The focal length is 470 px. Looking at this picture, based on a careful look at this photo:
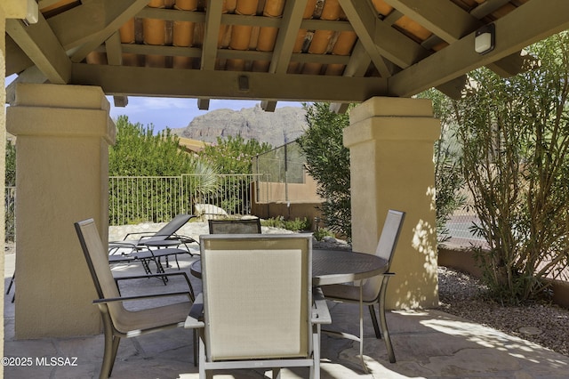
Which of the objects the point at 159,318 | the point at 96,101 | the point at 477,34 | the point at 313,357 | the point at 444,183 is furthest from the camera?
the point at 444,183

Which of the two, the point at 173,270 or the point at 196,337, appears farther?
the point at 173,270

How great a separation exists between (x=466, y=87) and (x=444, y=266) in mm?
3043

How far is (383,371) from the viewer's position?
2984 millimetres

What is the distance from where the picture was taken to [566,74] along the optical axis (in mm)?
4090

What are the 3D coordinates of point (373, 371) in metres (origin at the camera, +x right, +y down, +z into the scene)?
(0.57, 1.17, 2.99)

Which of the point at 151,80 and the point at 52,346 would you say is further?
the point at 151,80

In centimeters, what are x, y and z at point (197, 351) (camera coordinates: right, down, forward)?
(-58, 109, 312)

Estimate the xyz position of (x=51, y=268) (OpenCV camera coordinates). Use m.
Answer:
(-1.91, 0.64, 3.82)

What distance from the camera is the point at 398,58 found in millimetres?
4422

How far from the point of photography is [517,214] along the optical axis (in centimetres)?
473

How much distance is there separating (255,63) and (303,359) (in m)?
3.50

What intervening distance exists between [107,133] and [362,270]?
8.11 feet

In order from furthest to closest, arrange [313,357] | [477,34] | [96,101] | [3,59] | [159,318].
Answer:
[96,101]
[477,34]
[159,318]
[313,357]
[3,59]

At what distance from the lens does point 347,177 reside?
7.27 meters

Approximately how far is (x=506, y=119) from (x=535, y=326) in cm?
193

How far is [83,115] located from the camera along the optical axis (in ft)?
12.7

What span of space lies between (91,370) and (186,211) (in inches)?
397

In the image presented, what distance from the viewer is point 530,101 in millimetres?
4316

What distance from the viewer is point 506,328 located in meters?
3.96

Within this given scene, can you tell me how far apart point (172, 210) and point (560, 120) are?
10.5 m

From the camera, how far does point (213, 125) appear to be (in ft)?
222

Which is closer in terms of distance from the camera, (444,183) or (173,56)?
(173,56)
